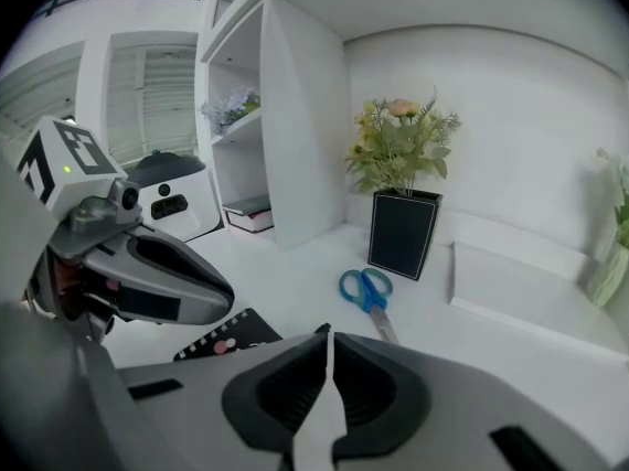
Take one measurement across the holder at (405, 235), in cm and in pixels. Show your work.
True size ≈ 8.7 cm
Opposite edges: (371, 223), (432, 238)
Apparent size = √((432 - 371)² + (238 - 223)²) = 63 px
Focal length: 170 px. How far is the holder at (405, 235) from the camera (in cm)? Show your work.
Distance from the camera = focal length · true size / apparent size = 170 · 8.7 / 63 = 23.5 cm
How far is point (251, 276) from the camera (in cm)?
24.9
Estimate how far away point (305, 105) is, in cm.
24.7
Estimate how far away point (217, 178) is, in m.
0.388
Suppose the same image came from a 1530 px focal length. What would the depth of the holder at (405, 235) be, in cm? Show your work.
Distance from the camera = focal length · true size / apparent size = 1530 · 8.7 / 63 = 211.3 cm
